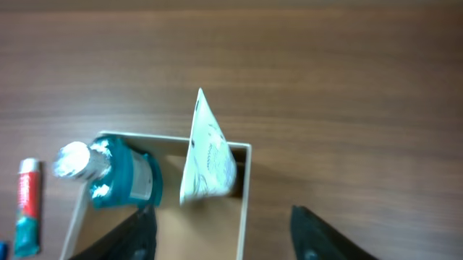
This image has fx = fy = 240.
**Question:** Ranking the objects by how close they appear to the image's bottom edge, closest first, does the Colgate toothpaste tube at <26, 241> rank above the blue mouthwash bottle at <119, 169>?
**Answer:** yes

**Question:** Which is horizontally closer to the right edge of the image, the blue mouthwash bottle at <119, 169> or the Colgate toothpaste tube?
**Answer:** the blue mouthwash bottle

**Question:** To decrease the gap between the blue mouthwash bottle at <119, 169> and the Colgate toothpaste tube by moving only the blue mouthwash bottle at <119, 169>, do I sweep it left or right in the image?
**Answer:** left

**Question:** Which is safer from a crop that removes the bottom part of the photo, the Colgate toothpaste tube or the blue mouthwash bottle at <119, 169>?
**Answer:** the blue mouthwash bottle

